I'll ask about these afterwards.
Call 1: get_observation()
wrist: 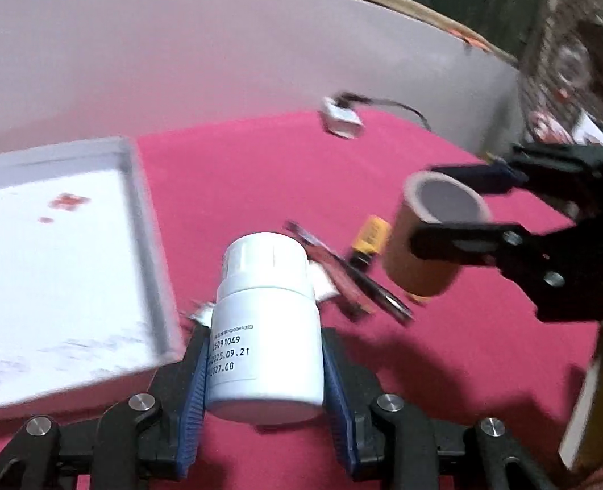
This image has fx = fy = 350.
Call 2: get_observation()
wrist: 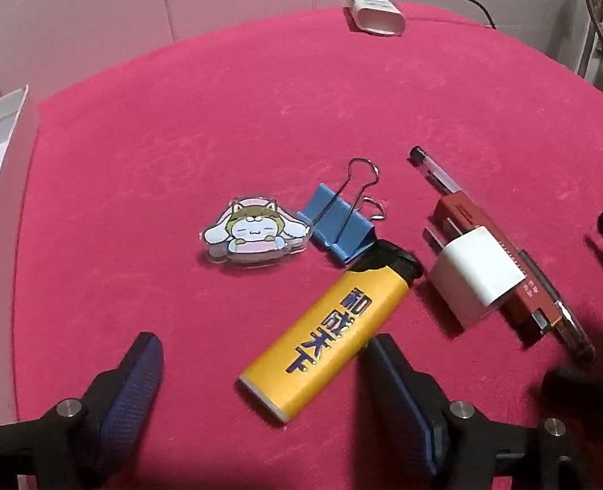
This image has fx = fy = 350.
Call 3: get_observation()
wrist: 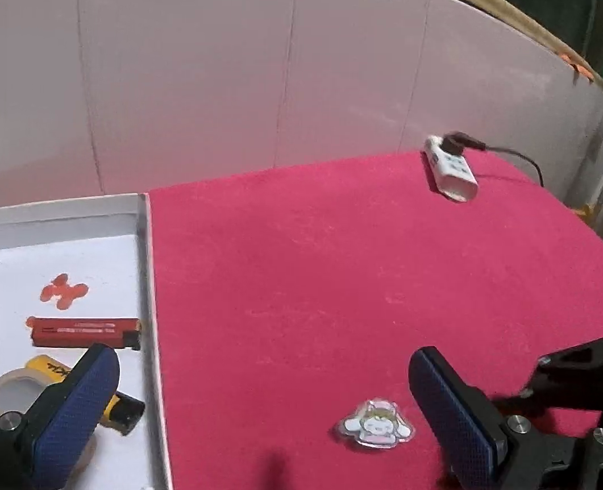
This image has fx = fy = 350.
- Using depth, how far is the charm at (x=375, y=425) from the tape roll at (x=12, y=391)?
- 193 millimetres
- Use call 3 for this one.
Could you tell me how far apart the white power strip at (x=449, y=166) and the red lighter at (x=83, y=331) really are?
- 417 millimetres
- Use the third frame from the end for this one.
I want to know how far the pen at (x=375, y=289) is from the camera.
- 278 millimetres
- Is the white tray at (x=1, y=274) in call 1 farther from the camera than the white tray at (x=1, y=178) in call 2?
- Yes
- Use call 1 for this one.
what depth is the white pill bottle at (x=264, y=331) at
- 90 millimetres
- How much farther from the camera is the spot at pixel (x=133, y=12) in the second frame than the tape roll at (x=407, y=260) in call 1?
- 96 millimetres
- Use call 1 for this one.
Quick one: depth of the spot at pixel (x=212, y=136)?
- 472 millimetres
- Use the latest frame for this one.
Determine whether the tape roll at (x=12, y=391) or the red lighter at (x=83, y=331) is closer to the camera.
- The tape roll
